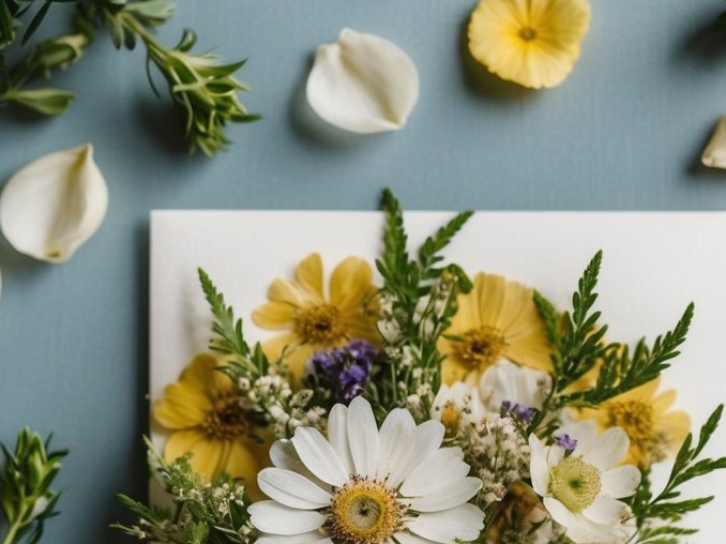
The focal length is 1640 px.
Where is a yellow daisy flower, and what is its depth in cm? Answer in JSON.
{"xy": [209, 423], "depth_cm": 37.8}
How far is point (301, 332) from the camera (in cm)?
38.0
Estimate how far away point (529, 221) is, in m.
0.38
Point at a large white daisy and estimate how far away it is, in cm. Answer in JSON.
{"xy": [364, 515], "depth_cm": 34.7}
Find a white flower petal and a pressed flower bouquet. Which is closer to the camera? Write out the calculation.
White flower petal: pixel (362, 84), depth ≈ 38.1 cm
Pressed flower bouquet: pixel (430, 497), depth ≈ 34.6 cm
Compare the depths: 34.6 < 38.1
Answer: pressed flower bouquet
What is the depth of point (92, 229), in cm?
38.1
